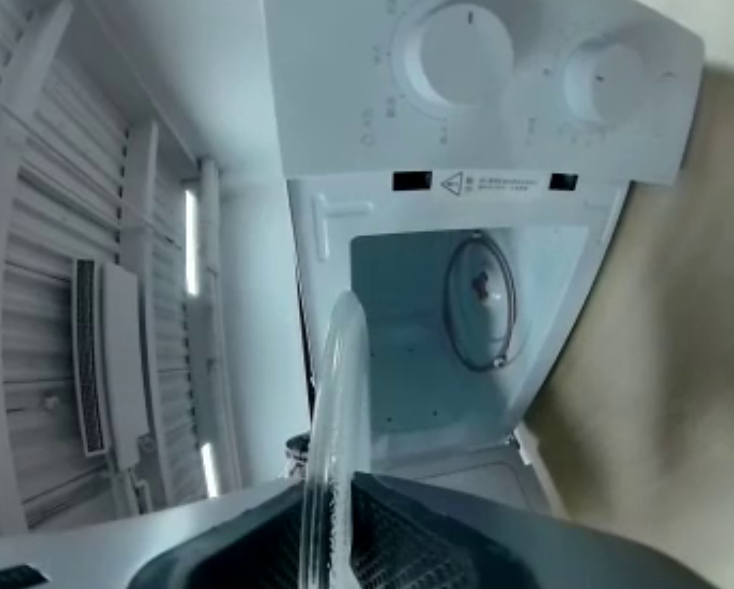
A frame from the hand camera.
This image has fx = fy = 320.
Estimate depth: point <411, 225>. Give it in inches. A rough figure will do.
About 8 inches from the camera.

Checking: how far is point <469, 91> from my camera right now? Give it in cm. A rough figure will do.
The camera is 11 centimetres from point <469, 91>.

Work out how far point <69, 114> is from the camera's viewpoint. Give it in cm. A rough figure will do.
Approximately 188 centimetres.

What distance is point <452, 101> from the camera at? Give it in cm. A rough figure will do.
Somewhere near 11 centimetres.

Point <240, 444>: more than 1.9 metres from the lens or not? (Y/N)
Y

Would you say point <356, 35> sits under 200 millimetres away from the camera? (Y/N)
Y

